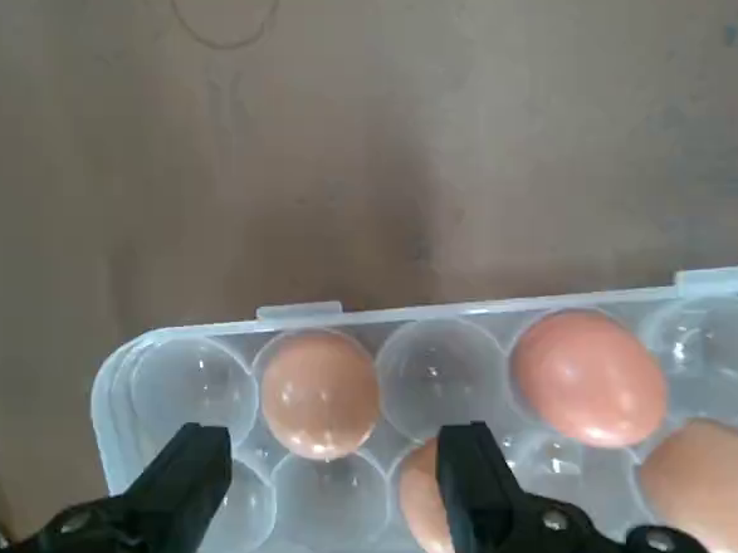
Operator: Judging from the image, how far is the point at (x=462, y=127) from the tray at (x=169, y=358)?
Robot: 14.4 cm
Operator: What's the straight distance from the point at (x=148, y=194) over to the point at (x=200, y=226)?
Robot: 2.5 cm
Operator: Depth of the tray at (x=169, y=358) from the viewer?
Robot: 18.7 cm
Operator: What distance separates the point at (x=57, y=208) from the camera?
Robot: 20.3 cm
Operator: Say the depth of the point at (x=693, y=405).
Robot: 18.2 cm
